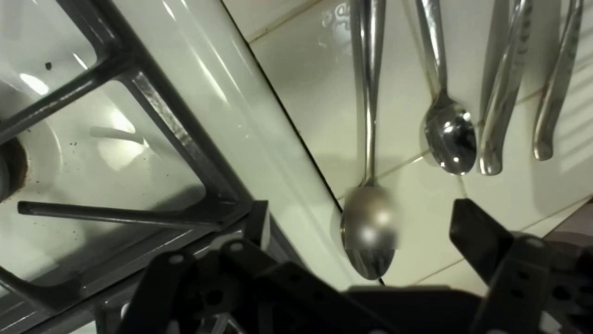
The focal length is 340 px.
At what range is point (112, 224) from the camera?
0.793 ft

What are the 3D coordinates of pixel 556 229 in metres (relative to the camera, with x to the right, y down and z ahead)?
(0.208, 0.049, 0.275)

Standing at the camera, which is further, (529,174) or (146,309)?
(529,174)

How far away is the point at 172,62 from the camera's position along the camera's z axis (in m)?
0.17

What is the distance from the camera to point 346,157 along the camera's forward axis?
21.3 centimetres

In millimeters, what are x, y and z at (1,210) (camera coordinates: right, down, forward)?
(-197, 27, 225)

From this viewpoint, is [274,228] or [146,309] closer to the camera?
[146,309]

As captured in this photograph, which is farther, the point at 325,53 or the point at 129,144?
the point at 129,144

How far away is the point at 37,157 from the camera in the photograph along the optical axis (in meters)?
0.21

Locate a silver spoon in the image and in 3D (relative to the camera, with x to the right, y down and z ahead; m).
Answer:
(369, 260), at (0.047, 0.061, 0.229)

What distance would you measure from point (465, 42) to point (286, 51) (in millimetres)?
101

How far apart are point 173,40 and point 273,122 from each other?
6.7cm

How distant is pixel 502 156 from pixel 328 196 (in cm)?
12.3

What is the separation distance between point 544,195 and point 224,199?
0.777ft

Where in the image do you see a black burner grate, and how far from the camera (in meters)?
[153,106], 0.180 meters

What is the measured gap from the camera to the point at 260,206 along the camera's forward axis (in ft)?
0.49

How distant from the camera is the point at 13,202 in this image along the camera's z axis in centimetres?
22.2

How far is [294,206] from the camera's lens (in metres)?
0.23

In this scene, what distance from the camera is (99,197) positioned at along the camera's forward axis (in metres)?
0.23
